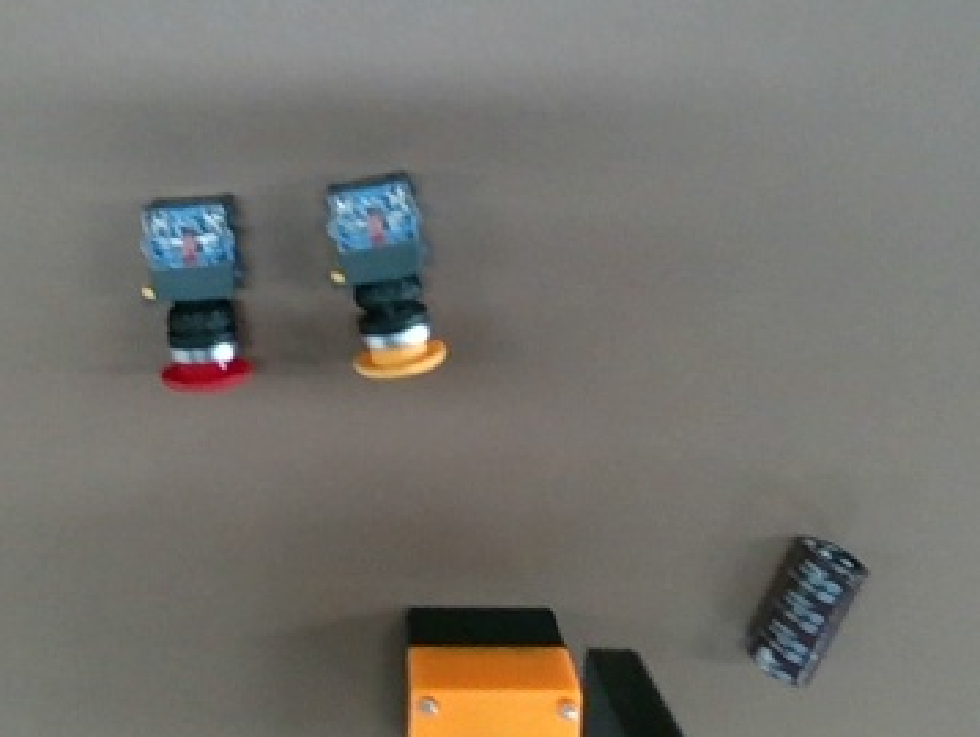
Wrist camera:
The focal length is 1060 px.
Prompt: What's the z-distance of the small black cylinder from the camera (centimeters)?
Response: That's 47.5 centimetres.

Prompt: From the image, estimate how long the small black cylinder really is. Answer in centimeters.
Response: around 6.8 centimetres

